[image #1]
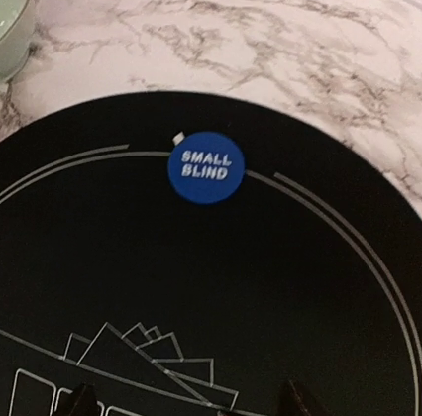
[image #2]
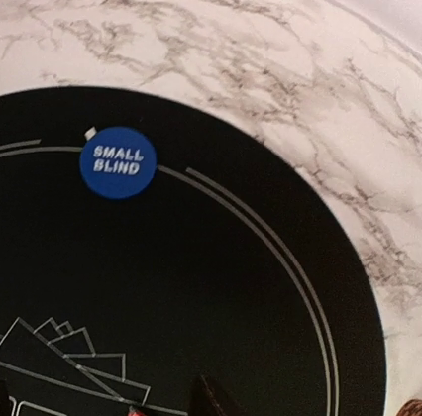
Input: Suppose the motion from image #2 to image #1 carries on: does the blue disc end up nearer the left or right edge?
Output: right
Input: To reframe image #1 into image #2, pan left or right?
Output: right
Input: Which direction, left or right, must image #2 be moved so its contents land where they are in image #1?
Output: right
